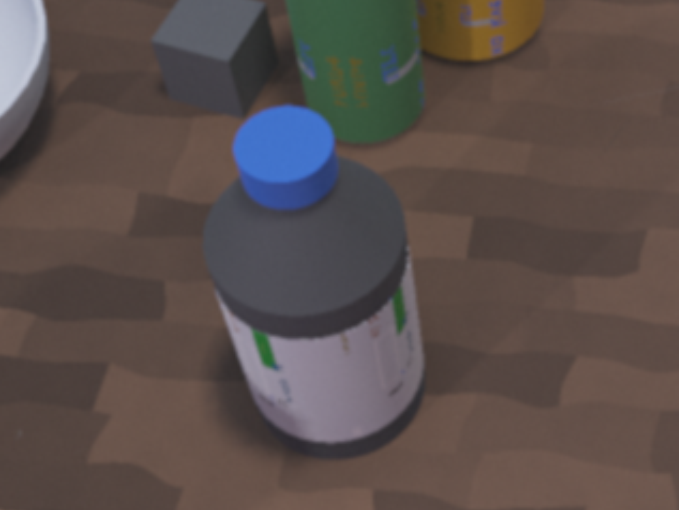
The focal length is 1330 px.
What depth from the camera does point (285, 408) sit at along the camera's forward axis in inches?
19.07

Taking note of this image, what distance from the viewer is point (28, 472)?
1.716 ft

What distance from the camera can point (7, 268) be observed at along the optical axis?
582 mm

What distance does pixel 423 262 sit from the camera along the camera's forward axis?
0.559m

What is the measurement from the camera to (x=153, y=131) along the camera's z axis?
0.618 m
